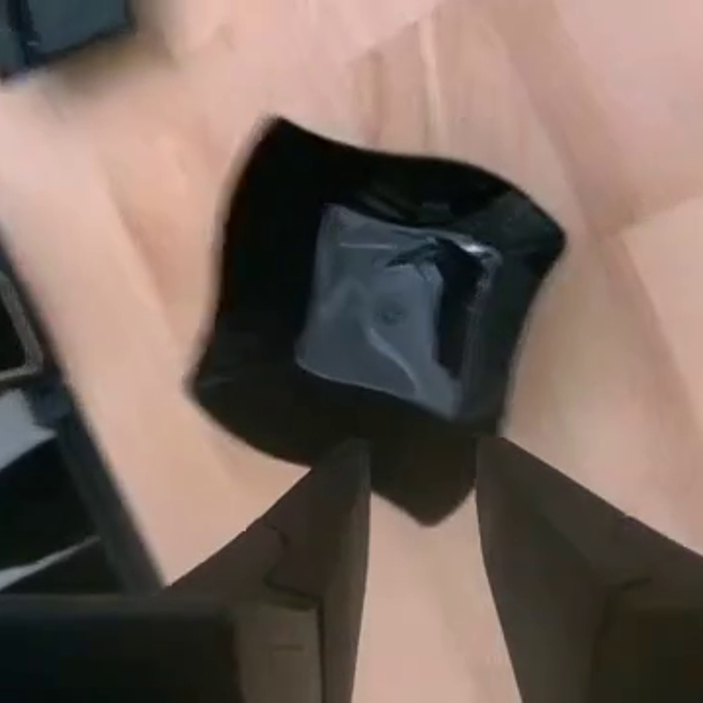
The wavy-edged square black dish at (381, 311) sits 57 mm from the gripper's fingertips.
